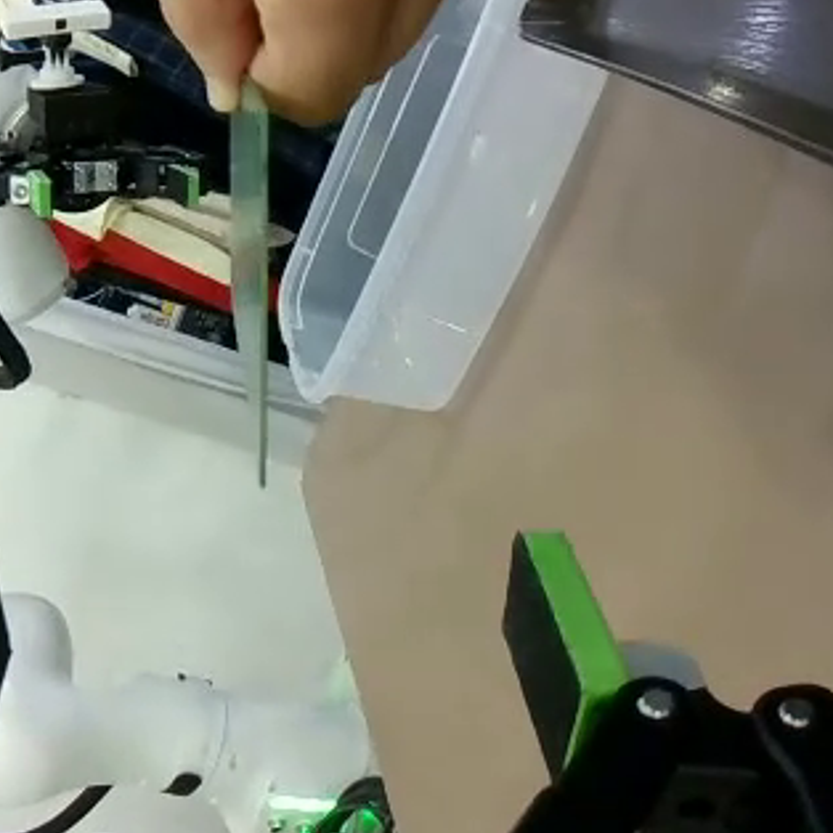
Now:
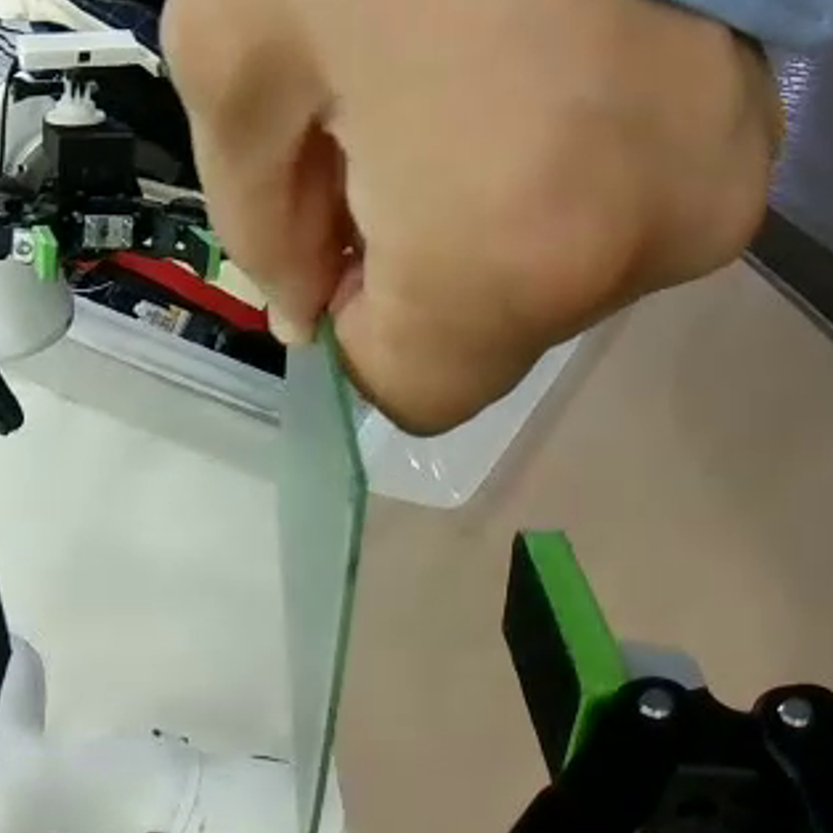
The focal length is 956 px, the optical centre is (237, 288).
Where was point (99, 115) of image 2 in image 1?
[78, 78]
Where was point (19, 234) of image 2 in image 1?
[15, 180]
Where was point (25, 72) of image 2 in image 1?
[7, 44]
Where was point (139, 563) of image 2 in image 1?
[152, 552]
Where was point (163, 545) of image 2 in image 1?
[174, 532]
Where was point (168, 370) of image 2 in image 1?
[164, 362]
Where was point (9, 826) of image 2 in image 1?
[46, 777]
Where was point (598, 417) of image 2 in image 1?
[558, 301]
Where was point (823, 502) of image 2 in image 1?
[759, 323]
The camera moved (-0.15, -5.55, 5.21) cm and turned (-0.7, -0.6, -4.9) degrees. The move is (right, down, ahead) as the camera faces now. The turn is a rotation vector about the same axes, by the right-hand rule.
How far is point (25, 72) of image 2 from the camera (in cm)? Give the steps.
Match in image 1: (7, 44)
Lens distortion: too large to triangulate
Depth ≈ 61.6 cm
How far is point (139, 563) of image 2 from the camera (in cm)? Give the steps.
Match in image 1: (152, 552)
Lens distortion: too large to triangulate
Depth ≈ 195.3 cm
